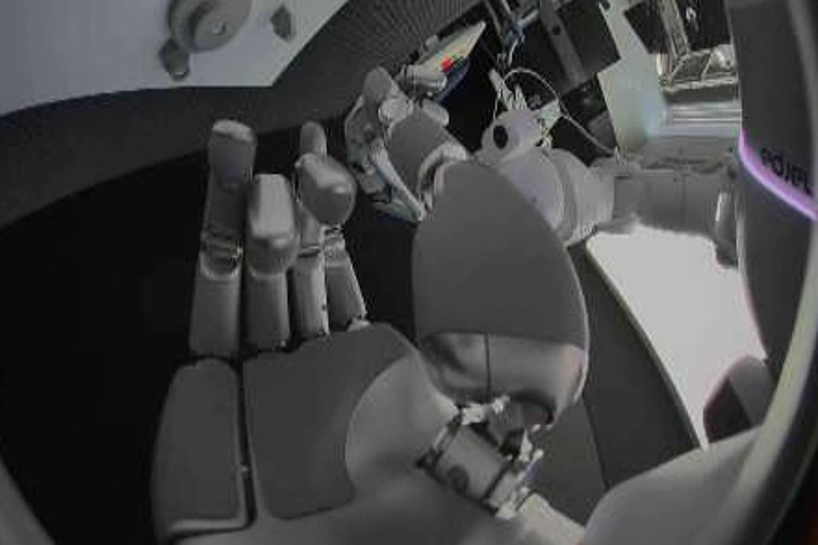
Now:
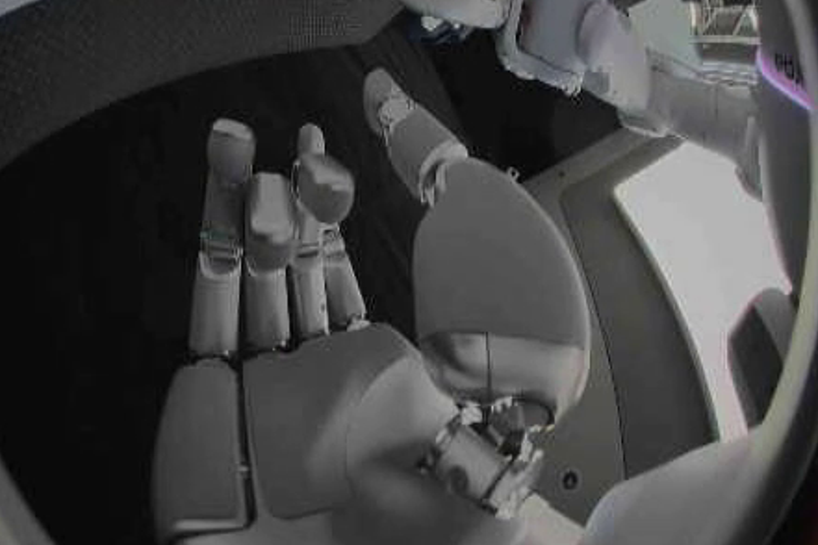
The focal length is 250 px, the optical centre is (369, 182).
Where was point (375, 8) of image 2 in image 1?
[342, 93]
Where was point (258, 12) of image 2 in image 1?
[212, 110]
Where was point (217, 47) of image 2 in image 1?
[171, 142]
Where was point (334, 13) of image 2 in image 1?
[297, 102]
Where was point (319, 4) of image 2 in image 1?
[280, 97]
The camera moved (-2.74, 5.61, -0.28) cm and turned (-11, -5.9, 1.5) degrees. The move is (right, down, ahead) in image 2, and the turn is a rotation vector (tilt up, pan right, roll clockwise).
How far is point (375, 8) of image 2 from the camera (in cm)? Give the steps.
In image 1: (342, 93)
Lens distortion: too large to triangulate
Depth by eye ≈ 53.9 cm
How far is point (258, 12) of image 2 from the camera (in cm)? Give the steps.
In image 1: (212, 110)
Lens distortion: too large to triangulate
Depth by eye ≈ 27.3 cm
